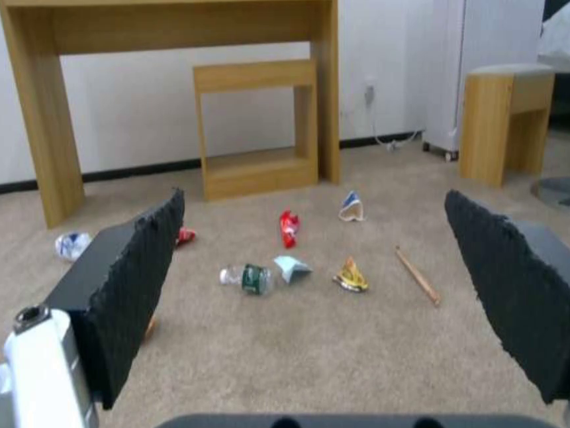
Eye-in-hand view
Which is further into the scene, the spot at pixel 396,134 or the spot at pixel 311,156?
the spot at pixel 396,134
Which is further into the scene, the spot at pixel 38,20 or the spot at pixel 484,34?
the spot at pixel 484,34
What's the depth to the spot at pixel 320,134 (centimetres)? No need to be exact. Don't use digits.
one hundred seventy-five centimetres
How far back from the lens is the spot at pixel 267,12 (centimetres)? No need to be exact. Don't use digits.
one hundred seventy-three centimetres
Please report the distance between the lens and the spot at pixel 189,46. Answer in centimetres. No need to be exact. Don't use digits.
one hundred seventy-one centimetres
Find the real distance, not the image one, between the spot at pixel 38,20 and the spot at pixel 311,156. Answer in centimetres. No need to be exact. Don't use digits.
one hundred thirty-five centimetres
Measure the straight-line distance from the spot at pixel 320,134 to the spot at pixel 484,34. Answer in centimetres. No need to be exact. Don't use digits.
one hundred four centimetres
